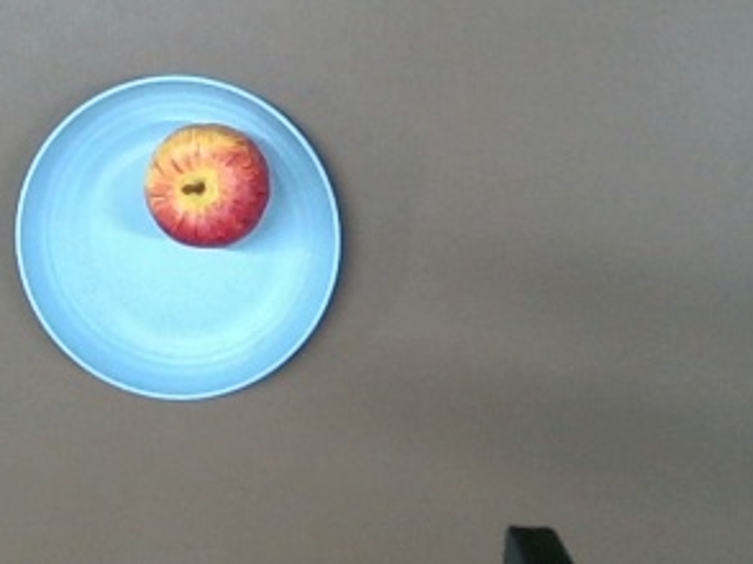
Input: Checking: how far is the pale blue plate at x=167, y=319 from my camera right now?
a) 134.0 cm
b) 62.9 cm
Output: b
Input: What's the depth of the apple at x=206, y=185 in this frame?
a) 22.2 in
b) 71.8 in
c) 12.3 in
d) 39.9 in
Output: a
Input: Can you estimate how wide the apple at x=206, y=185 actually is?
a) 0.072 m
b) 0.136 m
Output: a
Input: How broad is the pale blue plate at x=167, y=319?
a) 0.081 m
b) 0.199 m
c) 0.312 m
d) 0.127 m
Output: b
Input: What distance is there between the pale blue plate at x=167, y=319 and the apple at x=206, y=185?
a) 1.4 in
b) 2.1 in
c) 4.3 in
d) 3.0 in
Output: c
